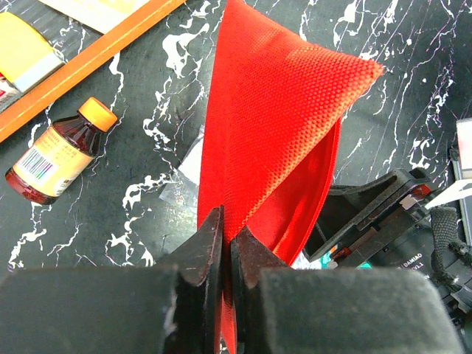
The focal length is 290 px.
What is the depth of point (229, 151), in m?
0.112
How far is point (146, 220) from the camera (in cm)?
30.4
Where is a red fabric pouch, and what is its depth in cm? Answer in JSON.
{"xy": [282, 91], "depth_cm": 9.3}
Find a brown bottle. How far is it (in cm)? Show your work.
Pixel: (68, 147)
Opposite edges: (23, 194), (105, 107)
Size in the image = sqrt((105 - 23)^2 + (194 - 107)^2) = 120 px
True size ≈ 9.9 cm
Distance = focal length * true size / size in the image = 290 * 9.9 / 120 = 23.9 cm
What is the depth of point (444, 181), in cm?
36.9
